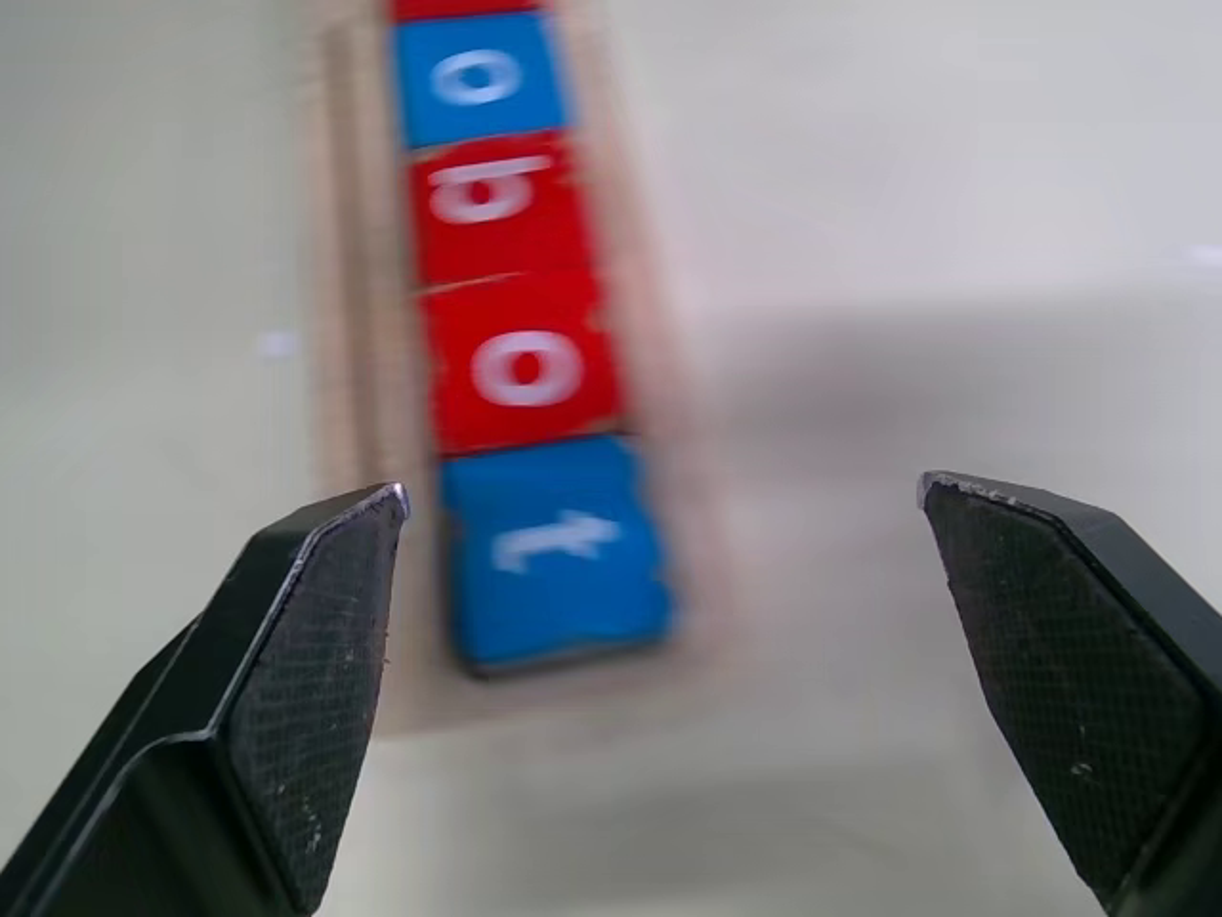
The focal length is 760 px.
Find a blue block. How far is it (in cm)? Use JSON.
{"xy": [478, 75], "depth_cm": 14.5}
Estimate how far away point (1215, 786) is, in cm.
5.7
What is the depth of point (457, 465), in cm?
11.9
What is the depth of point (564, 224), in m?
0.134
